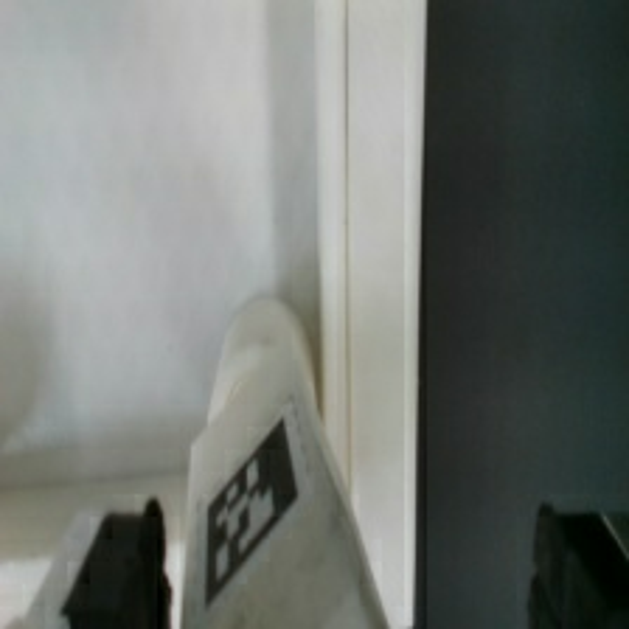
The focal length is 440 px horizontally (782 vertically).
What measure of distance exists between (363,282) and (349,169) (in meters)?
0.019

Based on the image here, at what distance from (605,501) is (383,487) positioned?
0.104m

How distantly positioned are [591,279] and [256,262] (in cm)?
12.2

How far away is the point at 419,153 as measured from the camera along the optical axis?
12.5 cm

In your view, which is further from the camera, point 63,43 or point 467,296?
point 467,296

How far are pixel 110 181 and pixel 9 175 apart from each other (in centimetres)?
3.2

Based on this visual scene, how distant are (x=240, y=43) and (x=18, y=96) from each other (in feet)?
0.230

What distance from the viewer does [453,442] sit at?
0.563 ft

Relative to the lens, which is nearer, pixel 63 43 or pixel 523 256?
pixel 63 43

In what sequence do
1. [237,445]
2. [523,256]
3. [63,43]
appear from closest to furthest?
1. [237,445]
2. [63,43]
3. [523,256]

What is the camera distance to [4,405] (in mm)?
156

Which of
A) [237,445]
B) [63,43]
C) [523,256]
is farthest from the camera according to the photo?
[523,256]

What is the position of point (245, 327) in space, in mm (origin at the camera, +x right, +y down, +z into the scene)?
(-24, 3, 144)

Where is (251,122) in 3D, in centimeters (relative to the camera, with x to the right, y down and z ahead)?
(-2.2, -3.4, 14.5)

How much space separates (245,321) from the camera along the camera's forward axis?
146 mm

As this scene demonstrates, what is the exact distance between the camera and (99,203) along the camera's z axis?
146mm

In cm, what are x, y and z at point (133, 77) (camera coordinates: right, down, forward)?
(-5.9, -4.1, 14.1)

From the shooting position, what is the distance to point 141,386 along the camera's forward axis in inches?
6.22

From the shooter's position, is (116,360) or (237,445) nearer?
(237,445)

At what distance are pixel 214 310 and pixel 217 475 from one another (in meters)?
0.051

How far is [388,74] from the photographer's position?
0.121 metres

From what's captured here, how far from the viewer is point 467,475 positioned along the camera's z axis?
0.174 meters

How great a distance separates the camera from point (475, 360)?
0.166 metres
